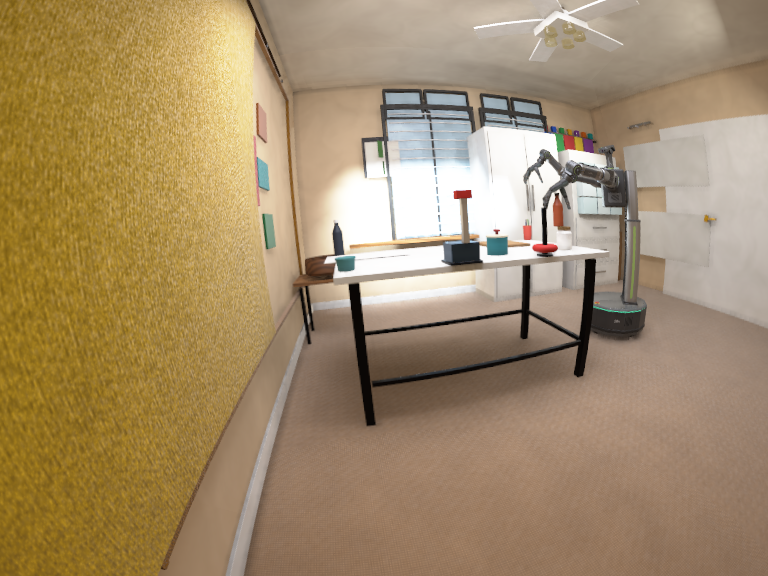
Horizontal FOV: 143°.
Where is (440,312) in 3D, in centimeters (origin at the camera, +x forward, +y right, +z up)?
(312.8, 58.3, -25.3)

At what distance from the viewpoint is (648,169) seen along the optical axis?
8.808 feet

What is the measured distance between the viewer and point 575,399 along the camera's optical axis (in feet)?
4.491

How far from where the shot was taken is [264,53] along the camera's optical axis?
1.538 metres

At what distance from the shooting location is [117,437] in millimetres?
329

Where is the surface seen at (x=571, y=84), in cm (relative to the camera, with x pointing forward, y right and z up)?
(277.8, 237.8, 258.1)

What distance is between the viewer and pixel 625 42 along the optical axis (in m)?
1.553

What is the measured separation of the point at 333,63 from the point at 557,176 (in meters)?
2.792

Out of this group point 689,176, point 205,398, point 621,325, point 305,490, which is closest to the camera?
point 205,398

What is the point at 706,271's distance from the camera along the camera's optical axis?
2066 millimetres

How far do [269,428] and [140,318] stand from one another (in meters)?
1.026

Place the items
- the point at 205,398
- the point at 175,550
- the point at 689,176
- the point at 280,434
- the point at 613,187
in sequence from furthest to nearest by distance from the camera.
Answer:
the point at 689,176 → the point at 613,187 → the point at 280,434 → the point at 205,398 → the point at 175,550

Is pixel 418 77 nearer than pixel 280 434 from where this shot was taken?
No

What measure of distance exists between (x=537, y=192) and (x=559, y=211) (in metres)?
1.913

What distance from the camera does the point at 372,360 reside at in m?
2.176

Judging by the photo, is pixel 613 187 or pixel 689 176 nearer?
pixel 613 187

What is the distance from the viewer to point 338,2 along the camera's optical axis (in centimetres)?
152.1

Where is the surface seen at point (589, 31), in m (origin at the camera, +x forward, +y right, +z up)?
(1.419, 1.624, 2.027)

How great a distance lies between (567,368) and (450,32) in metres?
2.854

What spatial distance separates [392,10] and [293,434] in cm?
293.2

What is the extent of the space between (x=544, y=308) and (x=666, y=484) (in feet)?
7.795

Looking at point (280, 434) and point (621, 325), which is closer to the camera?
point (280, 434)

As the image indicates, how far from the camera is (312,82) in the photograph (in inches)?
113.01
